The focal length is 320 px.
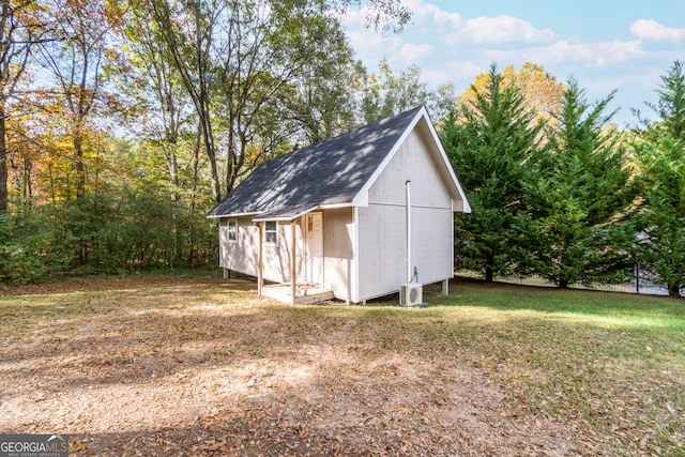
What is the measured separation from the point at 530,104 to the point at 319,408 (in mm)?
29708

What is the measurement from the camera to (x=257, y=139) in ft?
66.3

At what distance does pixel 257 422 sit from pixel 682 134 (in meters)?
14.5

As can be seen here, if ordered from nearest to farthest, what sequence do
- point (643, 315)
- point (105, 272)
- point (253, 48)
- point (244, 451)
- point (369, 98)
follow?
point (244, 451) < point (643, 315) < point (105, 272) < point (253, 48) < point (369, 98)

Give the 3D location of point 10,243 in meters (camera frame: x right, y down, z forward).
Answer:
(-10.59, 0.48, 10.05)

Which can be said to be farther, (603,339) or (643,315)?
(643,315)

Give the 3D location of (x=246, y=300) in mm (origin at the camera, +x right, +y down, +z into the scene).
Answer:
(-2675, 2002, 8805)

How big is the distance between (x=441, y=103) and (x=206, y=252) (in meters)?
20.7

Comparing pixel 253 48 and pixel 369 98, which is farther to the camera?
pixel 369 98

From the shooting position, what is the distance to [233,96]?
17.2m

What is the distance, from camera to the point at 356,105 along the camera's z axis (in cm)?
2266

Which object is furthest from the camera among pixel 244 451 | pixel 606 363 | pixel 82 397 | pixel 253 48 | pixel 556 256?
pixel 253 48

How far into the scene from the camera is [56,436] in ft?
9.55

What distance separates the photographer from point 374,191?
8.10 m

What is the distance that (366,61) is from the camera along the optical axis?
22750 mm

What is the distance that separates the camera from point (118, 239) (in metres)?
13.5

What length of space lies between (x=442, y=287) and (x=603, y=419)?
25.3 ft

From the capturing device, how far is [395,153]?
851 cm

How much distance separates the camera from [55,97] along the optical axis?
11.2m

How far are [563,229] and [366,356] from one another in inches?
356

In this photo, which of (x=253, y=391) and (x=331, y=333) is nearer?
(x=253, y=391)

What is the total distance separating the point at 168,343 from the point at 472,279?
11.9 meters

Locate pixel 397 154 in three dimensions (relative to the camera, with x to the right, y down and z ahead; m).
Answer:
(1.51, -2.02, 8.64)
